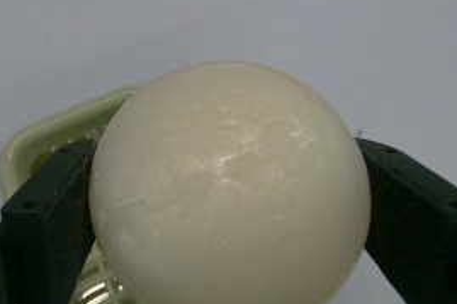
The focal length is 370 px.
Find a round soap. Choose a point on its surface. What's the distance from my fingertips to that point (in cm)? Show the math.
Where the fingertips would meet: pixel (215, 165), depth ≈ 11.4 cm
Round soap: pixel (230, 187), depth ≈ 7.2 cm
Ahead = object depth - fingertip depth = 7.2 - 11.4 = -4.2 cm
Right of the fingertips ≈ -0.1 cm
Down from the fingertips ≈ 0.2 cm
Straight-line distance = √(ahead² + right² + down²) = √((-4.2)² + (-0.1)² + 0.2²) = 4.2 cm
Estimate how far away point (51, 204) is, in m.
0.070
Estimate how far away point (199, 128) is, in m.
0.077
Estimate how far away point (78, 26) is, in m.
0.242
